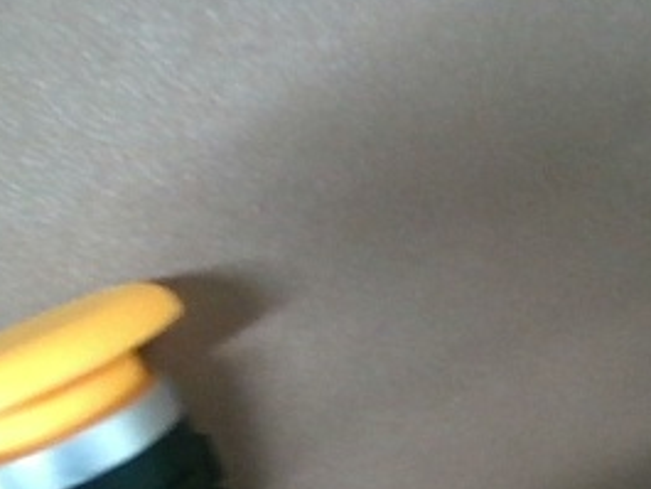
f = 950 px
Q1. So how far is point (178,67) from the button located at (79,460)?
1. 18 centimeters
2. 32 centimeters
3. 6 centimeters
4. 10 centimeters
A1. 3. 6 centimeters

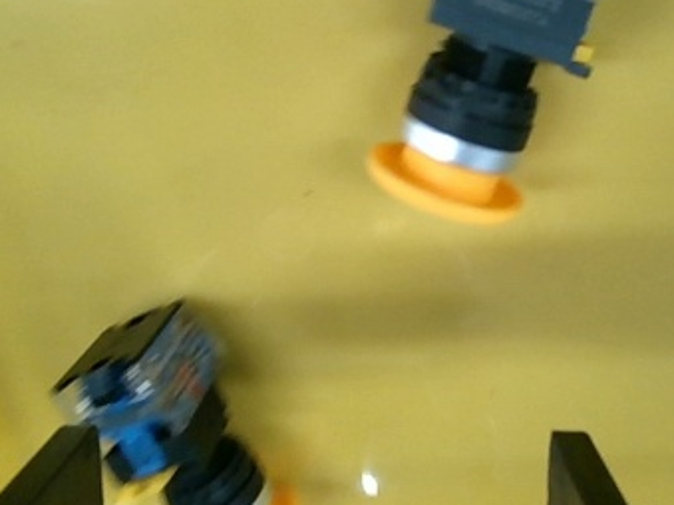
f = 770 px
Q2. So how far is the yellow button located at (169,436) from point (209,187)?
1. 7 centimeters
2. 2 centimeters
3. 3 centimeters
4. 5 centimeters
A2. 1. 7 centimeters

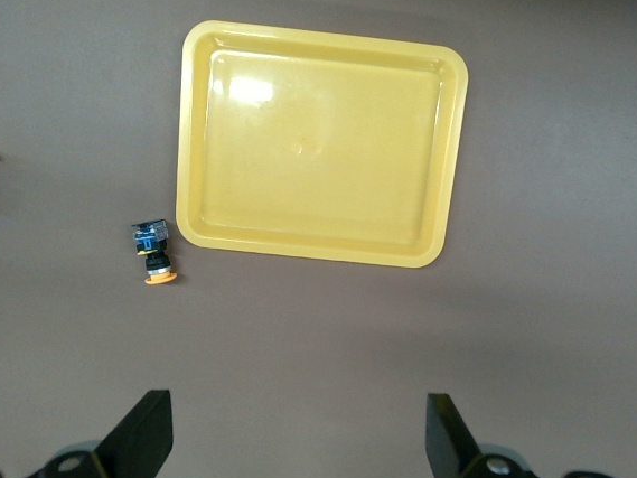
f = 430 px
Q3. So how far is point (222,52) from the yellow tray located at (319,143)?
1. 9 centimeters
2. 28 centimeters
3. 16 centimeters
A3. 3. 16 centimeters

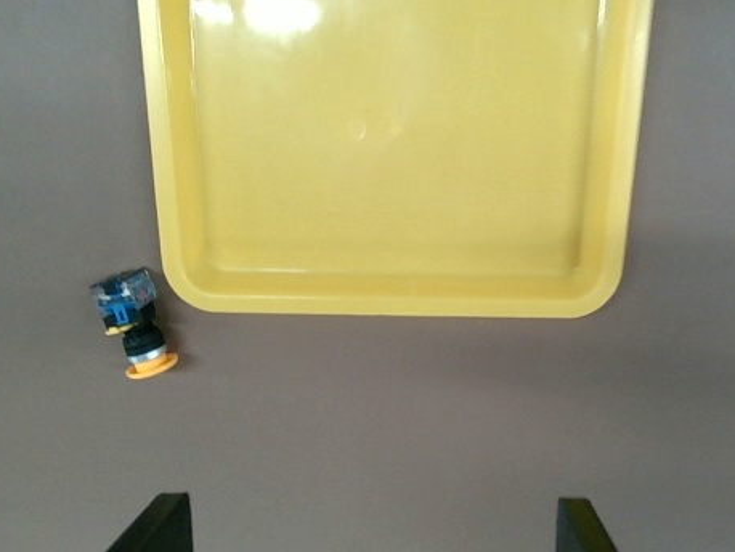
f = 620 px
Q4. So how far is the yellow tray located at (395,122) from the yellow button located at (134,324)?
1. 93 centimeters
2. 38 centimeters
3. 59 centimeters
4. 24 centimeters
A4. 4. 24 centimeters

